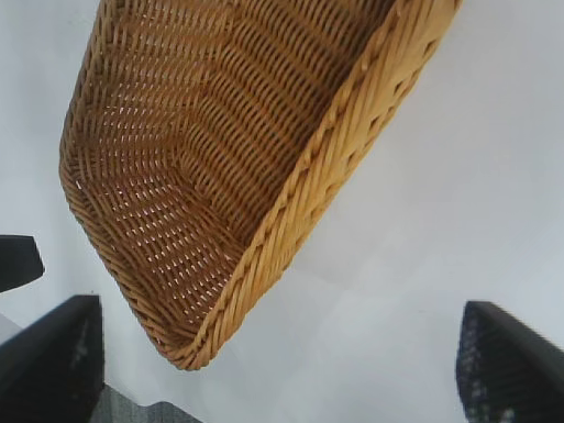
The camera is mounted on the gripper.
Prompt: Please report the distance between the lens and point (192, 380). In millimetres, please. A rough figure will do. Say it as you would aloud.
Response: Four hundred thirty-six millimetres

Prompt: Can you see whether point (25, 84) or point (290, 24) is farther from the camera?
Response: Point (25, 84)

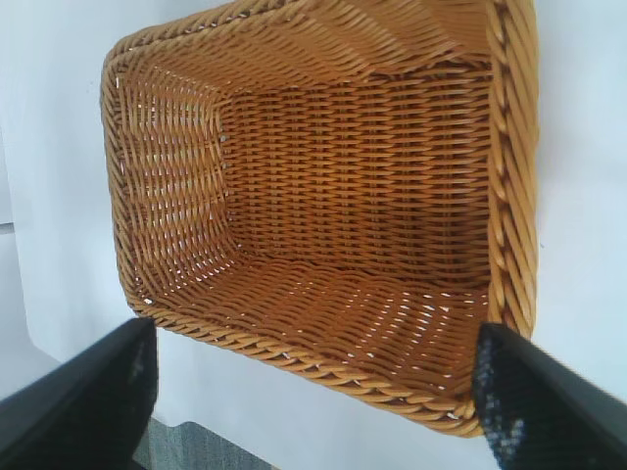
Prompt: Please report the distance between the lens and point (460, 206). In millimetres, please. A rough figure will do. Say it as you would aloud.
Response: Two hundred seventy-four millimetres

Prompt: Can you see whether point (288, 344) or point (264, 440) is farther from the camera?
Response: Point (264, 440)

